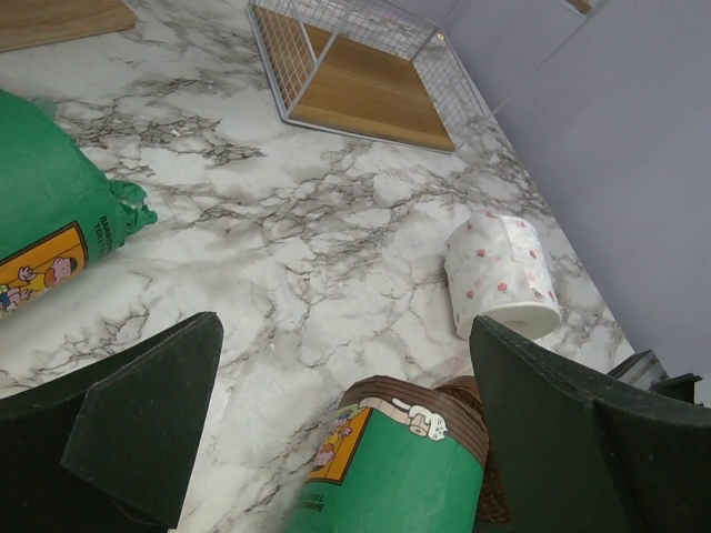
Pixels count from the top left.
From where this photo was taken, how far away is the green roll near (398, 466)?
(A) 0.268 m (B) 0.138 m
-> (A)
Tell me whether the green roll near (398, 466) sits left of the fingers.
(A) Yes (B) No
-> (B)
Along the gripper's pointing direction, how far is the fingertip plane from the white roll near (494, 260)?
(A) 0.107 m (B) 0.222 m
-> (B)
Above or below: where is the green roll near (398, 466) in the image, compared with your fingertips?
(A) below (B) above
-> (A)
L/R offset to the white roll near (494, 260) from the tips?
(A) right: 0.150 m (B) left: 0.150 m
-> (A)
